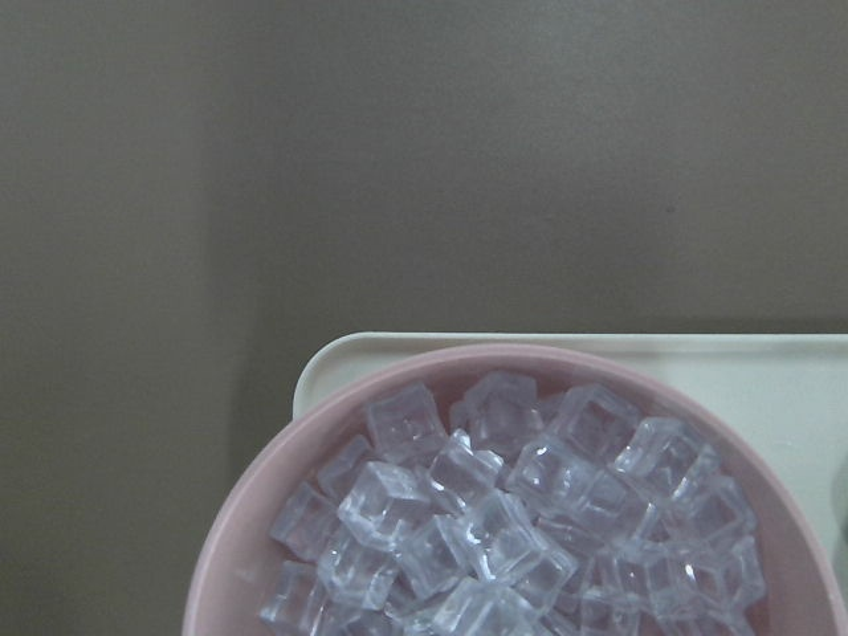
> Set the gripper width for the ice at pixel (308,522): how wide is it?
approximately 20 millimetres
